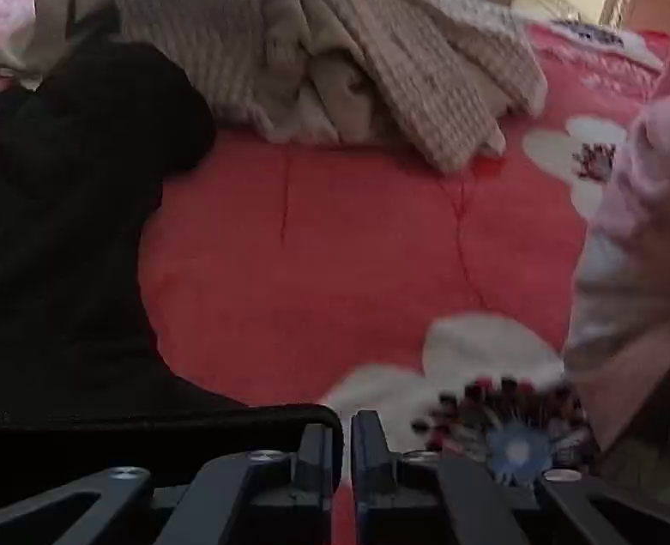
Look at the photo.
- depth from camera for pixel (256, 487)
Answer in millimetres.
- 92 mm
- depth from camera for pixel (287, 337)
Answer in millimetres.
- 346 mm
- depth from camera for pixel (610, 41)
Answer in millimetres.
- 907 mm
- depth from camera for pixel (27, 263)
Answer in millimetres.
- 332 mm
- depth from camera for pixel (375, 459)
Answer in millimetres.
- 105 mm
